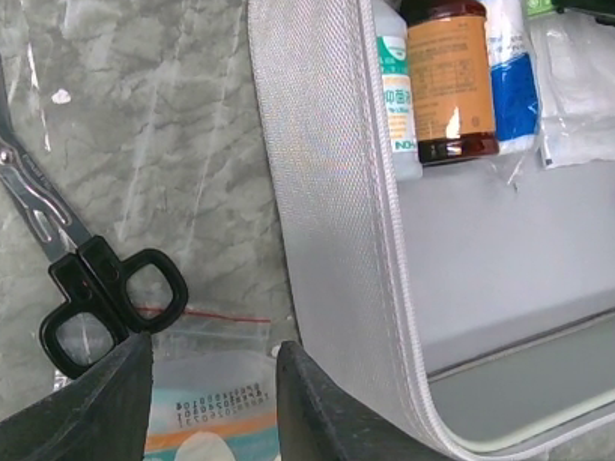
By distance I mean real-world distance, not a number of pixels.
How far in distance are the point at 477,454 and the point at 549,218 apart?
0.548 ft

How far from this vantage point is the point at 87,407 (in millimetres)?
90

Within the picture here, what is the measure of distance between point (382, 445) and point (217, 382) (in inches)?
7.01

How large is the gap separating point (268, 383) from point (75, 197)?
117 mm

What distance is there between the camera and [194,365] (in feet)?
0.805

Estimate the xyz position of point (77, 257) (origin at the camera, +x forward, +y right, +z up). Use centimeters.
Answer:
(22.1, -9.0, -1.0)

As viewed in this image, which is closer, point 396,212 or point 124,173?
point 396,212

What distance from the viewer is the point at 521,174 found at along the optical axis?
33.1 cm

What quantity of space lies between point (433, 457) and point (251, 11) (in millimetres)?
222

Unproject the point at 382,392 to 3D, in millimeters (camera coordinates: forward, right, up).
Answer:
(219, 28, -61)

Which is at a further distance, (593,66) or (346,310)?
(593,66)

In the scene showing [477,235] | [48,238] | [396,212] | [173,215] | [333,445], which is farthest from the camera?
[477,235]

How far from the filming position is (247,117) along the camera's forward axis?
10.40 inches

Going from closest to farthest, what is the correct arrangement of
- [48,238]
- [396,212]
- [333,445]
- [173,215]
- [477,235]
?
1. [333,445]
2. [396,212]
3. [48,238]
4. [173,215]
5. [477,235]

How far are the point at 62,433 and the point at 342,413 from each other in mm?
44

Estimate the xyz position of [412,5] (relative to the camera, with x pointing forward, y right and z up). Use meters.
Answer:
(0.264, 0.044, 0.095)

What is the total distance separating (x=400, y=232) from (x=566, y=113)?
174mm

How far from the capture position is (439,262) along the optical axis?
30.4cm

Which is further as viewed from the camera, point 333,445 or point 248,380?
point 248,380

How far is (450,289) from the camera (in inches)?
12.07

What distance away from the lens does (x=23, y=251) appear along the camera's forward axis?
0.216 m

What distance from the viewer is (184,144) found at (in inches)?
9.83

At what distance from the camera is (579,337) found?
335mm
